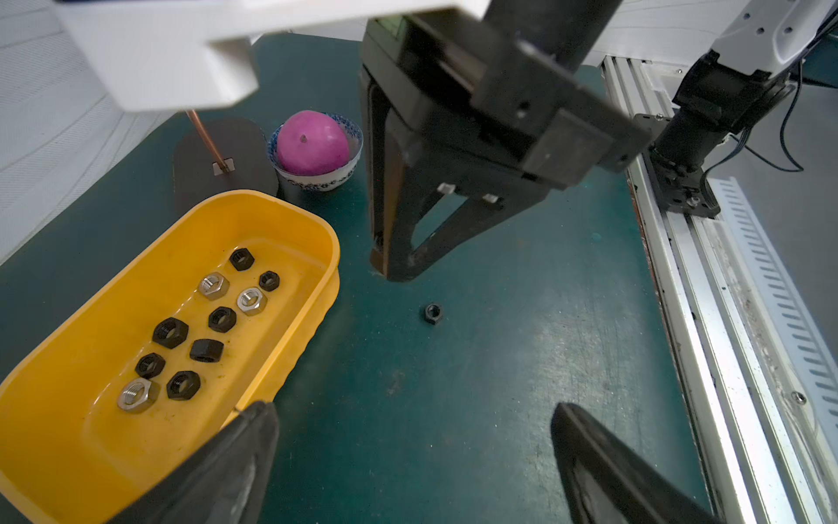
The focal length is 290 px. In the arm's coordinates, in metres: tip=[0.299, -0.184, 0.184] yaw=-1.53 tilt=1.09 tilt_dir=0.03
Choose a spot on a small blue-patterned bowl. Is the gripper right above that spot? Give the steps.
Small blue-patterned bowl: at (318, 181)
Spot straight below the gripper: (411, 454)
Offset right in the picture ≈ -0.107 m
Offset up in the picture ≈ 0.244 m
Picture right, in the arm's axes = (cos(yaw), sin(yaw)) = (cos(-1.53), sin(-1.53)) = (0.041, -0.999)
Picture up, in the arm's axes = (-sin(yaw), cos(yaw)) = (0.999, 0.041)
Move = offset right × picture right + offset up × picture up = -0.107 × (0.041, -0.999) + 0.244 × (0.999, 0.041) = (0.239, 0.117) m
Target = tip + move = (0.299, -0.184) + (0.239, 0.117) = (0.538, -0.067) m
Length of the move = √(0.239² + 0.117²) = 0.266 m
Lined up (within 0.02 m)? 0.266 ≥ 0.02, so no
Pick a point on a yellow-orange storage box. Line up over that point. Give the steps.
Yellow-orange storage box: at (272, 214)
Spot straight below the gripper: (411, 454)
Offset right in the picture ≈ -0.146 m
Offset up in the picture ≈ 0.195 m
Picture right, in the arm's axes = (cos(yaw), sin(yaw)) = (cos(-1.53), sin(-1.53)) = (0.041, -0.999)
Picture up, in the arm's axes = (-sin(yaw), cos(yaw)) = (0.999, 0.041)
Move = offset right × picture right + offset up × picture up = -0.146 × (0.041, -0.999) + 0.195 × (0.999, 0.041) = (0.189, 0.154) m
Target = tip + move = (0.299, -0.184) + (0.189, 0.154) = (0.488, -0.030) m
Length of the move = √(0.189² + 0.154²) = 0.244 m
Already lined up (within 0.02 m)? 0.244 ≥ 0.02, so no
